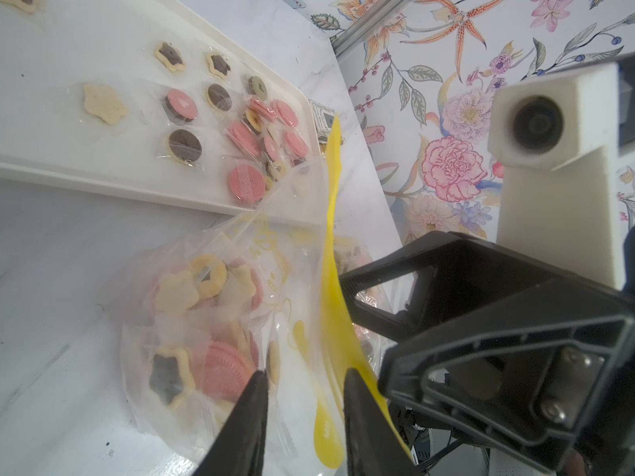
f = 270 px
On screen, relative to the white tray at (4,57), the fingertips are lower.
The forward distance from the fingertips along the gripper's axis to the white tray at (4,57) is 0.149 m.
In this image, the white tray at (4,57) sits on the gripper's left.
